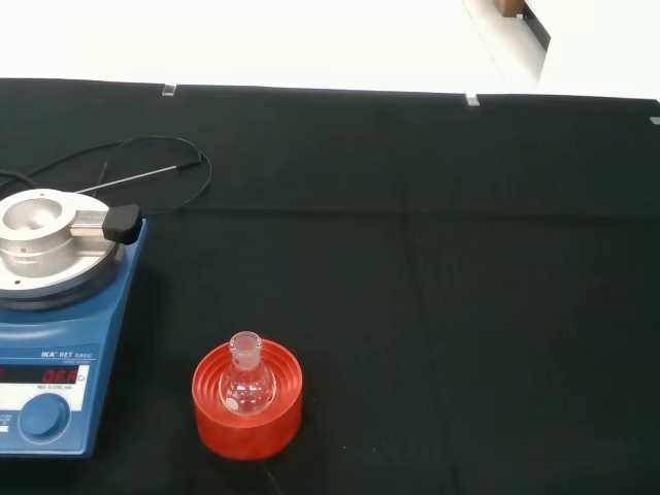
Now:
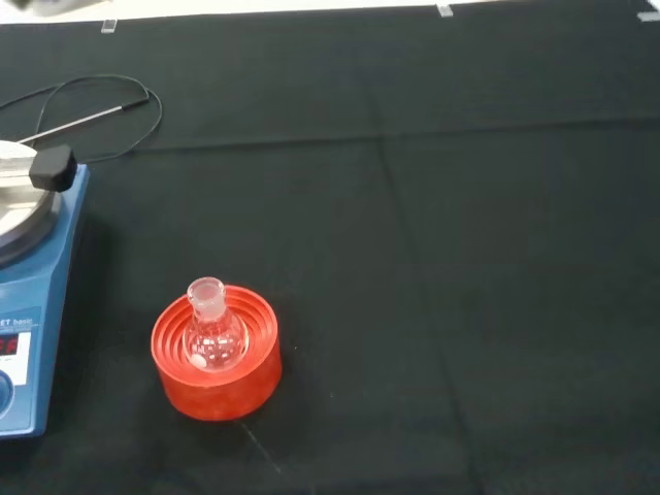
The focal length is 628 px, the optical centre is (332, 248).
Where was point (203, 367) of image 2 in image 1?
[234, 410]
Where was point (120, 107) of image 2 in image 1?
[175, 167]
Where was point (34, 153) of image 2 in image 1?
[106, 208]
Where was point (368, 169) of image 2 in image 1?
[392, 242]
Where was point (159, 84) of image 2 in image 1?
[210, 148]
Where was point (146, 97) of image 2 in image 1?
[199, 159]
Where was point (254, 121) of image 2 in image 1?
[292, 189]
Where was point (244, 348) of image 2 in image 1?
[271, 396]
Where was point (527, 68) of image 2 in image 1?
[543, 161]
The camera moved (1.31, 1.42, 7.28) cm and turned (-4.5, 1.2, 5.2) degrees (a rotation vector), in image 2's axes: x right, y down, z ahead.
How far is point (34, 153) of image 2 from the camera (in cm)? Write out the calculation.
Same point in image 1: (106, 208)
Lens distortion: small
With the camera's turn undone = (106, 208) rotated by (4.5, -1.2, -5.2) degrees = (84, 179)
Shift in x = 84 − 34 = 50 px
Pixels from centre = 84 − 332 = -248 px
Depth = (focal length × move right − pixels from centre × move ahead) / shift = (628 × 1.31 − (-248) × 7.28) / 50 = (822.68 − (-1805.44)) / 50 = 2628.12 / 50 = 52.6 cm
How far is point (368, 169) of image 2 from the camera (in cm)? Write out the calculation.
Same point in image 1: (392, 242)
Lens distortion: small
With the camera's turn undone = (392, 242) rotated by (4.5, -1.2, -5.2) degrees = (376, 188)
Shift in y = 188 − 169 = 19 px
Pixels from centre = 188 − 248 = -60 px
Depth = (focal length × move down − pixels from centre × move ahead) / shift = (628 × 1.42 − (-60) × 7.28) / 19 = (891.76 − (-436.8)) / 19 = 1328.56 / 19 = 69.9 cm
